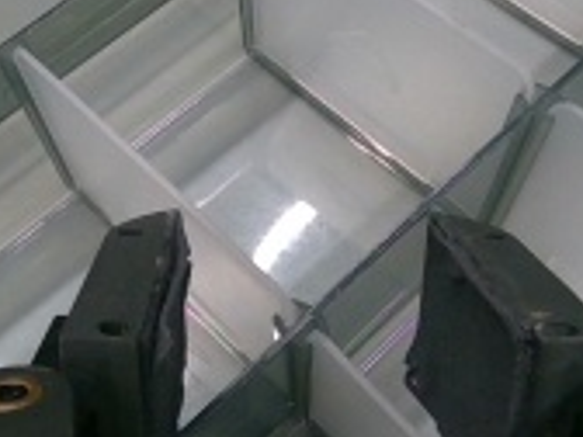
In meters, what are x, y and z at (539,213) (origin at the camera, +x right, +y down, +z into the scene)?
(0.041, -0.001, 0.127)

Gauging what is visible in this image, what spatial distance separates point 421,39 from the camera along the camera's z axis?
0.400ft

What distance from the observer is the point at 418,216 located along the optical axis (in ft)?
0.330

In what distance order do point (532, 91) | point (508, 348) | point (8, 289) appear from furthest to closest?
point (8, 289) > point (532, 91) > point (508, 348)

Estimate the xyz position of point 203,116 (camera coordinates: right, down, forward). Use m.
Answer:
(-0.019, -0.021, 0.160)

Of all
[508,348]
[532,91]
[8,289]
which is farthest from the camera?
[8,289]

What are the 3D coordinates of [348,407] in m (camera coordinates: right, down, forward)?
(0.007, 0.024, 0.095)

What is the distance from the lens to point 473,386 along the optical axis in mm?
73

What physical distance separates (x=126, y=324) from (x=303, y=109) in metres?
0.101

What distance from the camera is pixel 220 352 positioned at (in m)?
0.133

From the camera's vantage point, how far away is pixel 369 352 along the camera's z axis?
5.21 inches

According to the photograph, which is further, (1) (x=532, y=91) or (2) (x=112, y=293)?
(1) (x=532, y=91)

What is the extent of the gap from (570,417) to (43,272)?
0.107m

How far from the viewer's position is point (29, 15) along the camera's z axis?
0.175m

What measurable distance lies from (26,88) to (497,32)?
0.103m

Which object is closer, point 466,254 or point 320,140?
point 466,254

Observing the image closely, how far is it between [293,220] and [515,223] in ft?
0.136

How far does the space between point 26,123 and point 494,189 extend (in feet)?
0.319

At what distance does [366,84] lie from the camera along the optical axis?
14.3 cm

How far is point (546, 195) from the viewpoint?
0.122 metres

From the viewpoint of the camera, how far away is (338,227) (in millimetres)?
147

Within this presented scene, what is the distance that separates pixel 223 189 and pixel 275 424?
0.051 meters
